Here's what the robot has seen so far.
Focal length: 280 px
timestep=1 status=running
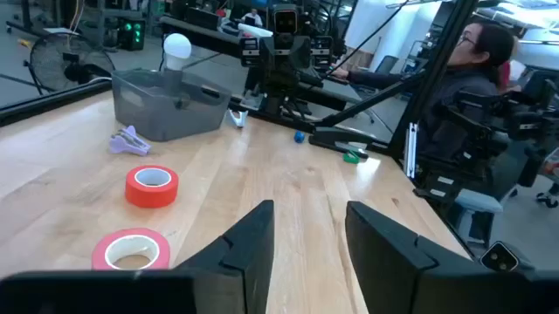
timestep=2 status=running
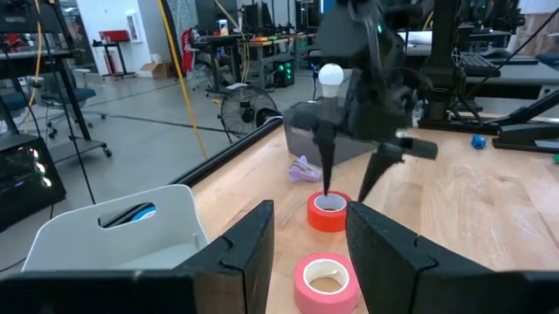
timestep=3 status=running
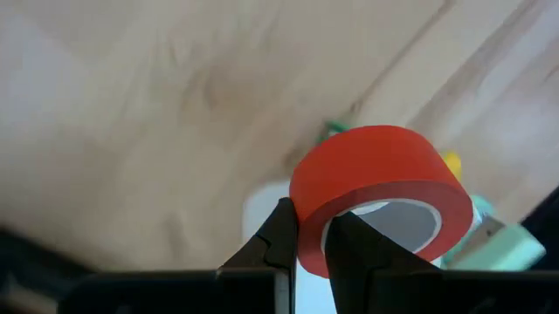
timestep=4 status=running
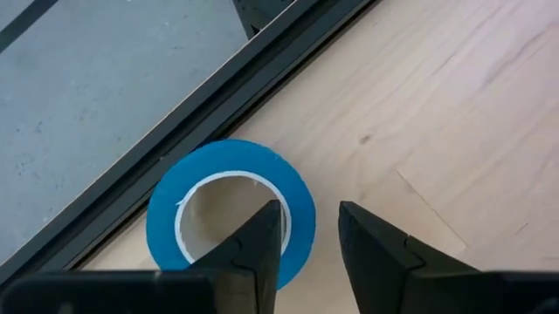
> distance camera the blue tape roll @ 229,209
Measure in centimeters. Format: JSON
{"answer_cm": 13.2}
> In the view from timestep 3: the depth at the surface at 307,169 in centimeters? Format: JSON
{"answer_cm": 9.6}
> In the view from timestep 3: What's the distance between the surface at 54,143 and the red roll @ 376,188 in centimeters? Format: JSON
{"answer_cm": 18.7}
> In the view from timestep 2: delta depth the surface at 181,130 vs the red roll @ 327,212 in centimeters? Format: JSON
{"answer_cm": 310.5}
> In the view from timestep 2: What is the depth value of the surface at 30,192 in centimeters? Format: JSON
{"answer_cm": 198.9}
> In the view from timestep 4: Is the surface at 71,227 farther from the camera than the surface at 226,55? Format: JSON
{"answer": false}
